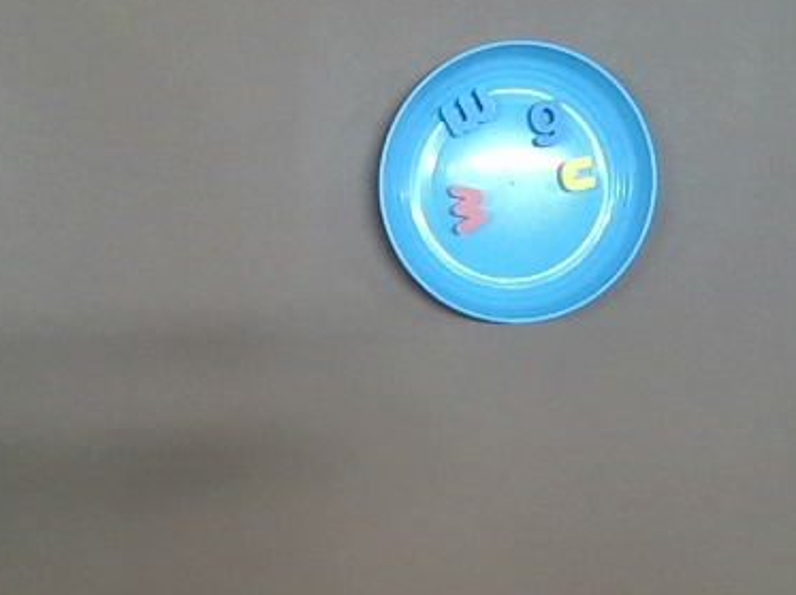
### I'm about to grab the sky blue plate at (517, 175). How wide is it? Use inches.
7.7 inches

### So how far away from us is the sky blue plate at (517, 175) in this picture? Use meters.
0.599 meters

